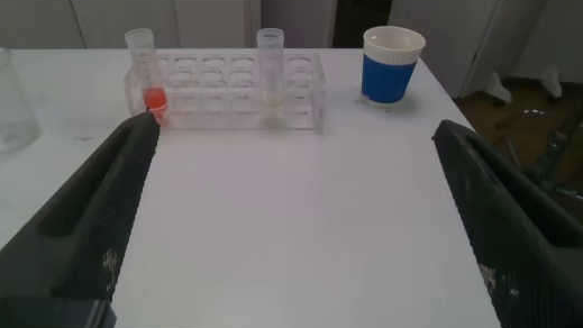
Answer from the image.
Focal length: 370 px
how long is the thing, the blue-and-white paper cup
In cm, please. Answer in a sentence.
In the real world, the longest dimension of the blue-and-white paper cup is about 10.3cm.
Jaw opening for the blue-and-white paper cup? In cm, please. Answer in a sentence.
The physical width of the blue-and-white paper cup comes out to 6.3cm.
